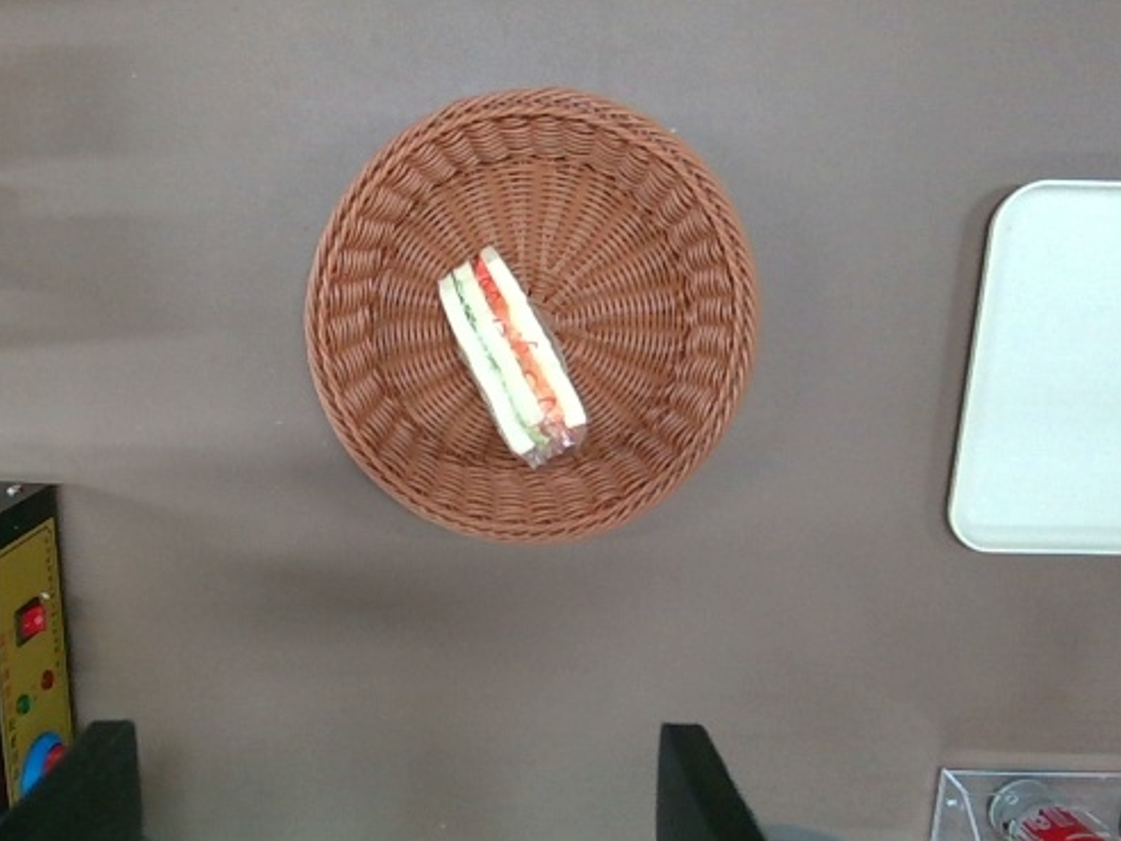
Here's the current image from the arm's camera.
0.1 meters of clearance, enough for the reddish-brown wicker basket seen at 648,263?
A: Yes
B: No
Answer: B
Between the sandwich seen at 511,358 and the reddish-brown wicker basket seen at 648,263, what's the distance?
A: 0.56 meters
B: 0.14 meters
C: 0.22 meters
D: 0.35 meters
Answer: B
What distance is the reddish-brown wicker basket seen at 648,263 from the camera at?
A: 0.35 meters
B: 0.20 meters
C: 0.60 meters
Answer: C
